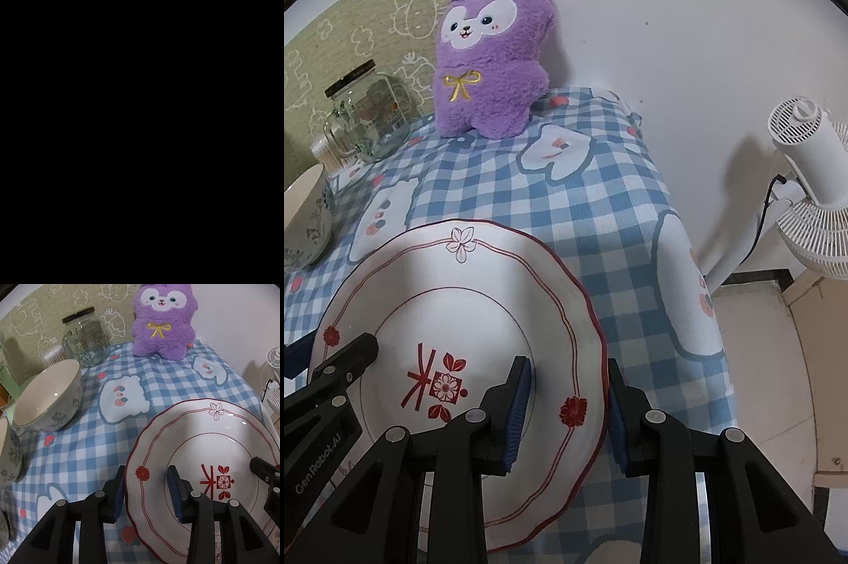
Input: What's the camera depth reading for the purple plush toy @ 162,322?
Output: 191 mm.
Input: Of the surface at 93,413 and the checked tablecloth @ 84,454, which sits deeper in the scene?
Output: The surface at 93,413.
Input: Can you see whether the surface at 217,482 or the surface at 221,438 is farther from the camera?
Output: The surface at 221,438.
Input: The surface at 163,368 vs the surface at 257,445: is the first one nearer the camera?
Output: No.
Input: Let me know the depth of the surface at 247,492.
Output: 94 mm.
